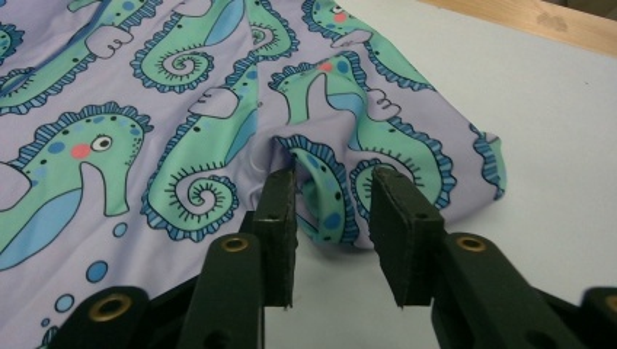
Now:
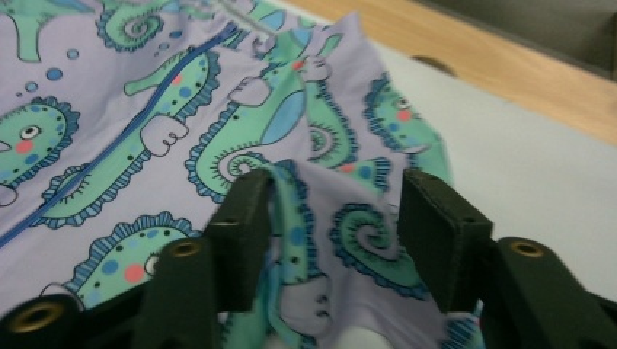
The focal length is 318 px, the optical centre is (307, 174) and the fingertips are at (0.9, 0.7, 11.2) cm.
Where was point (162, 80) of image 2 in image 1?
out of view
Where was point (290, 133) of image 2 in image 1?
[232, 34]
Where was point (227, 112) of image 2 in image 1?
[171, 22]
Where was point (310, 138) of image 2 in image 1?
[252, 35]
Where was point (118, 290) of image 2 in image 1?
[65, 166]
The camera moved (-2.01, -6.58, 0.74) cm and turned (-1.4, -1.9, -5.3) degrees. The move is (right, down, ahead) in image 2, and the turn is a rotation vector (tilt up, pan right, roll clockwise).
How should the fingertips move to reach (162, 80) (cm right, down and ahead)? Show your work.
Match in image 1: out of view, so can't triangulate
Estimated depth: about 18.2 cm
Right of the camera = (x - centre x) * depth / focal length = (162 - 307) * 18.2 / 318 = -8.3 cm
Down from the camera = (y - centre y) * depth / focal length = (80 - 174) * 18.2 / 318 = -5.4 cm
Offset = (right, down, depth) - fingertips = (-8.3, -5.4, 18.2) - (0.9, 0.7, 11.2) = (-9.2, -6.1, 7.0) cm
If I closed now, would that point be between the fingertips? no
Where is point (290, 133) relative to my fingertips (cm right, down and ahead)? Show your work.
Match in image 1: (232, 34)
Lens distortion: small
Corrected for the turn = (232, 34) rotated by (1.4, 1.9, 5.3) degrees = (256, 20)
Shift in y = 20 - 133 = -113 px
Pixels from centre = 20 - 174 = -154 px
Depth = (focal length * move down - pixels from centre * move ahead) / shift = (318 * (-6.58) - (-154) * 0.74) / (-113) = (-2092.44 - (-113.96)) / (-113) = -1978.48 / (-113) = 17.5 cm
Right of the camera = (x - centre x) * depth / focal length = (290 - 307) * 17.5 / 318 = -0.9 cm
Down from the camera = (y - centre y) * depth / focal length = (133 - 174) * 17.5 / 318 = -2.3 cm
Offset = (right, down, depth) - fingertips = (-0.9, -2.3, 17.5) - (0.9, 0.7, 11.2) = (-1.8, -3.0, 6.3) cm
If I closed now, would that point be between the fingertips? no
